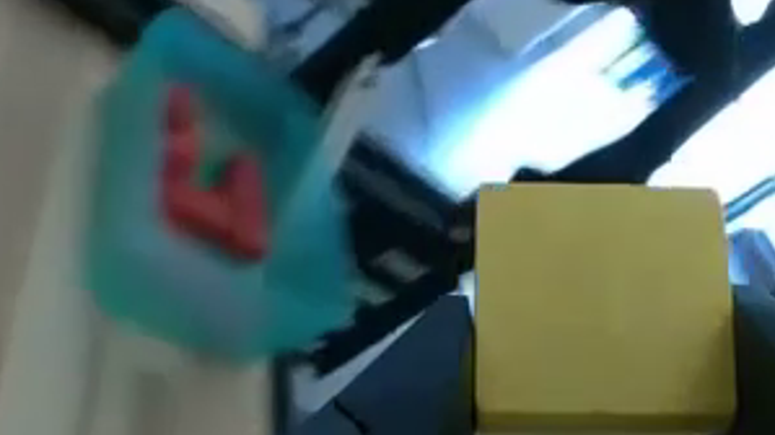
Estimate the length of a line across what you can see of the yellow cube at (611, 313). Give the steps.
True size ~ 3.1 cm
Edges: (478, 313), (732, 313)
Size in pixels = 732 - 478 = 254 px
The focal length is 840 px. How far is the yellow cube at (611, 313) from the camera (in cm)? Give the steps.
Distance = focal length * true size / size in pixels = 840 * 3.1 / 254 = 10.3 cm
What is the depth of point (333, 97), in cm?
58.2
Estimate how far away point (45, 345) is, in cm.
36.7
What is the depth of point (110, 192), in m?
0.423
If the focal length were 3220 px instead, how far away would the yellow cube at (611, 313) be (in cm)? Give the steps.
Distance = focal length * true size / size in pixels = 3220 * 3.1 / 254 = 39.3 cm
